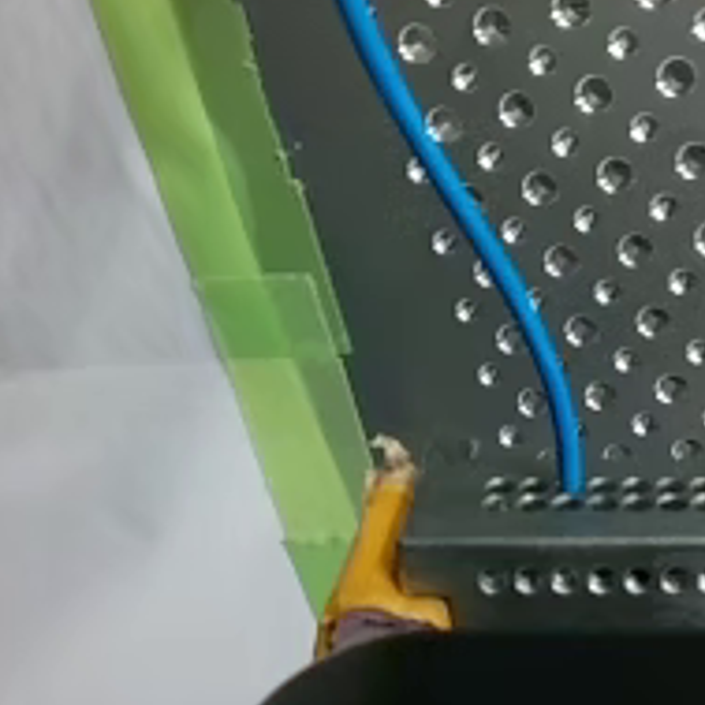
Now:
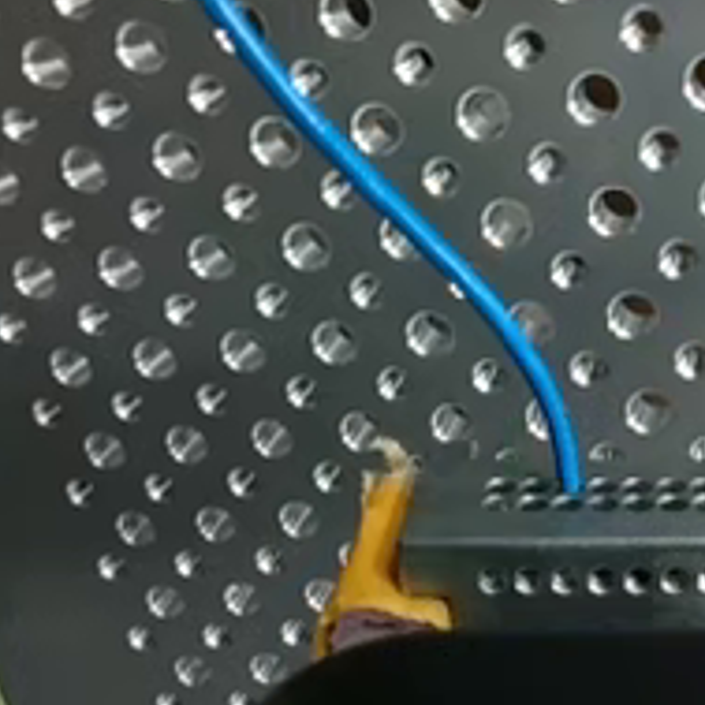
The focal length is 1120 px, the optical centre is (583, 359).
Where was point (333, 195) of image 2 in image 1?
out of view
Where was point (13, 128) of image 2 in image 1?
out of view
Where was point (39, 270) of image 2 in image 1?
[446, 118]
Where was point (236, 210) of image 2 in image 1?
[619, 50]
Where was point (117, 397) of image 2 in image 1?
[505, 223]
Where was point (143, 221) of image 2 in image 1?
[539, 67]
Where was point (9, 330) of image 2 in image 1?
[416, 172]
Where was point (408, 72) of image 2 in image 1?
out of view
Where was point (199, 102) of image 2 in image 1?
out of view
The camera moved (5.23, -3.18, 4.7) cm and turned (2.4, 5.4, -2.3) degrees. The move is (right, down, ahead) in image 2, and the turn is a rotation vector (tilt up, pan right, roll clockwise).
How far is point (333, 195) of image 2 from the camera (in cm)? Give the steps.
In image 1: out of view, so can't triangulate
Depth: about 20.8 cm
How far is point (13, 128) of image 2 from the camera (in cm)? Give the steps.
In image 1: out of view, so can't triangulate
Depth: about 21.5 cm
